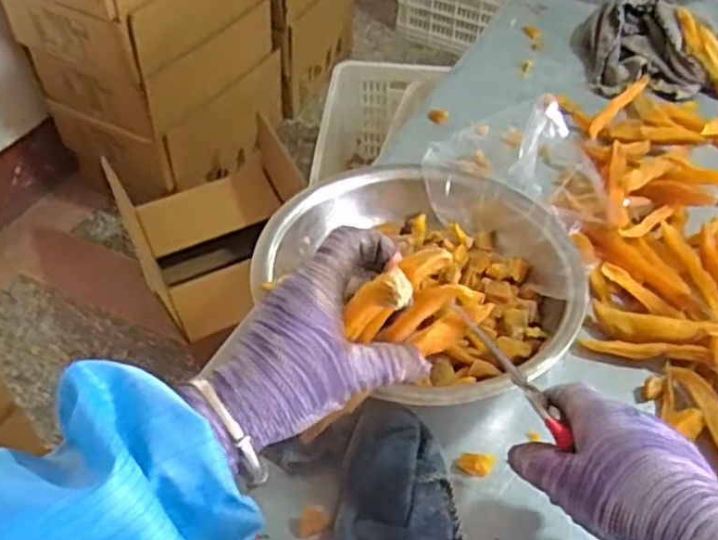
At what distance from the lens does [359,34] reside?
8.136 feet

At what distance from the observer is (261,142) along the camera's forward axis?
6.305 ft

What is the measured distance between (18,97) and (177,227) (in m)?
0.439

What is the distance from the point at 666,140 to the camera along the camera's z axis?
2.557ft

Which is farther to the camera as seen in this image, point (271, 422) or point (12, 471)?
point (271, 422)

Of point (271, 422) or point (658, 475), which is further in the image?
point (271, 422)

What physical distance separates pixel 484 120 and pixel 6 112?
129.7cm

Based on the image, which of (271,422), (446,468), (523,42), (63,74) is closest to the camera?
(271,422)

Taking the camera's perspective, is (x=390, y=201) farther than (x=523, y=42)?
No

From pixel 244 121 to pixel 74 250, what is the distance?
0.510 m

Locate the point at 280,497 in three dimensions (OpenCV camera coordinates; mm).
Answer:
(-55, 164, 520)

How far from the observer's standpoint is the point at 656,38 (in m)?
0.902

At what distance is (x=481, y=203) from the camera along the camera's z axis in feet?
2.178

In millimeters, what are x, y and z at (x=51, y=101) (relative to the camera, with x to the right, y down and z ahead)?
(-683, -372, 1757)

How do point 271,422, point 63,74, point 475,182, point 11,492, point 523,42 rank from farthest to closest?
point 63,74
point 523,42
point 475,182
point 271,422
point 11,492

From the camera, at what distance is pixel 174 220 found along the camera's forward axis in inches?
68.43

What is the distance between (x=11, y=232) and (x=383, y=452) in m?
1.506

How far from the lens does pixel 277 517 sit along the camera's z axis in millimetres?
511

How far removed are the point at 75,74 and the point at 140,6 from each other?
24.8 cm

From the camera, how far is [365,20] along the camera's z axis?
2521 mm

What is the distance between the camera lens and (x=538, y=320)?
594 mm

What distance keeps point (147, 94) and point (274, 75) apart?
40.1 cm

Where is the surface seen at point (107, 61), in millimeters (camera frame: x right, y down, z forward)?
(-488, -406, 1539)
